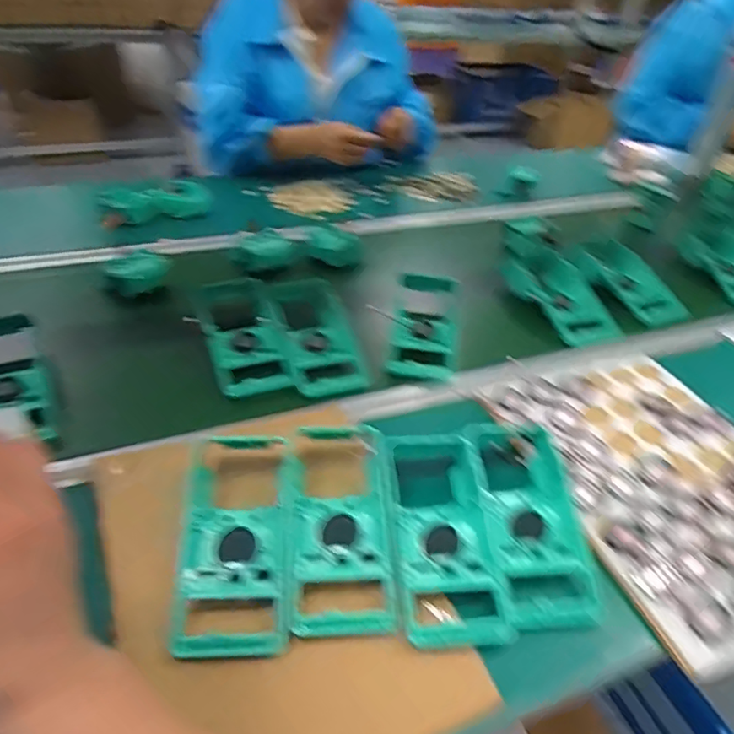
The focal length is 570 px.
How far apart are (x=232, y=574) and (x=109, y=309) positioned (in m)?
0.485

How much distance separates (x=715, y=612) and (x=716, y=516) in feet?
0.331

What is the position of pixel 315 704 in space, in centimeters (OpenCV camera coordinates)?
(-3.6, 23.9, 40.2)

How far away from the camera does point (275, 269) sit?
878 mm

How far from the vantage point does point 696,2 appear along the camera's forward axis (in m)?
1.397

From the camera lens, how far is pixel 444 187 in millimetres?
1200

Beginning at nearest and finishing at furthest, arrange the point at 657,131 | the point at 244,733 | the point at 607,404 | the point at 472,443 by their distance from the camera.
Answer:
the point at 244,733 → the point at 472,443 → the point at 607,404 → the point at 657,131

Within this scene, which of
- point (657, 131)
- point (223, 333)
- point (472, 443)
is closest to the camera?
point (472, 443)

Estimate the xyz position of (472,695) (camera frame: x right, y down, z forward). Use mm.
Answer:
(74, 230, 397)

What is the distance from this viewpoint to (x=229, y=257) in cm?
89.8

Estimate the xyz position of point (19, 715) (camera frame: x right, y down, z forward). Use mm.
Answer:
(-138, 139, 226)

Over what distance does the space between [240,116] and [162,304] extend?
2.086 feet

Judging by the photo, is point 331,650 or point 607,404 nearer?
point 331,650

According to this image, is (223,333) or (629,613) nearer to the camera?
(629,613)

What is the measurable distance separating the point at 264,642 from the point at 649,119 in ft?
5.700

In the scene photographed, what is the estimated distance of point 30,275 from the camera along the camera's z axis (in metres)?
0.860

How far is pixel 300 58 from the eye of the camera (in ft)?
4.098

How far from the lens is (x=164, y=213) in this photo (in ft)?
3.358

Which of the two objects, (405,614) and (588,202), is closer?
(405,614)

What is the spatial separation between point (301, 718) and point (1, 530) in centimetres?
26.8

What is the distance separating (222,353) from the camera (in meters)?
0.675

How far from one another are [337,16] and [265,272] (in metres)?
0.662

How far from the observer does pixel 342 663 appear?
41.4 cm
